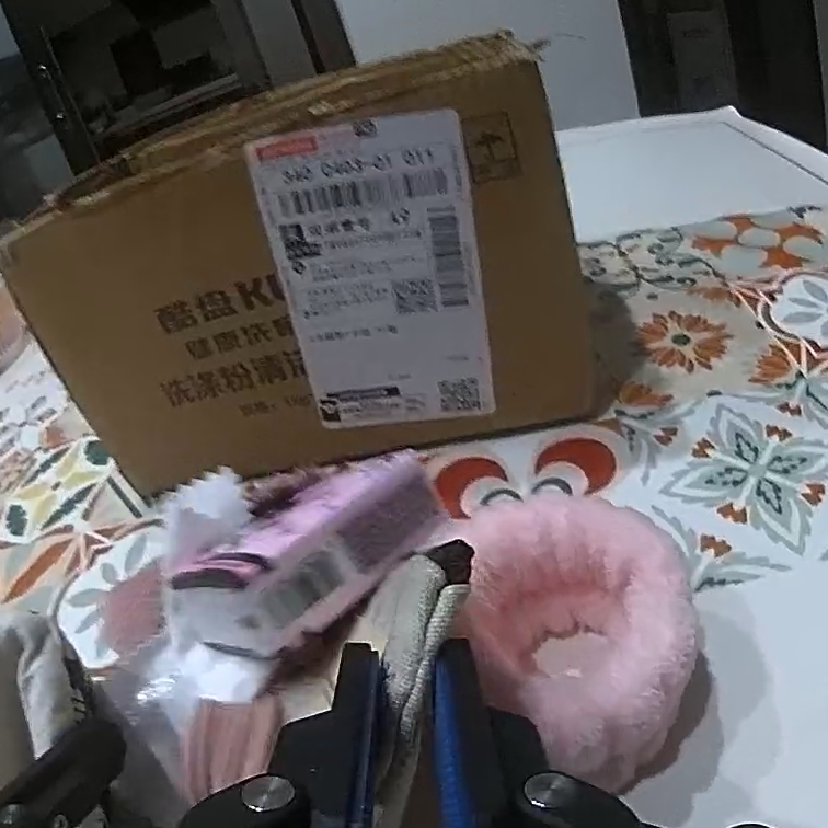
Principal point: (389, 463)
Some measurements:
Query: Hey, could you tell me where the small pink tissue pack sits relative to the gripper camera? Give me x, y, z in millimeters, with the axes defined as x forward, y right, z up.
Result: (157, -20, -17)
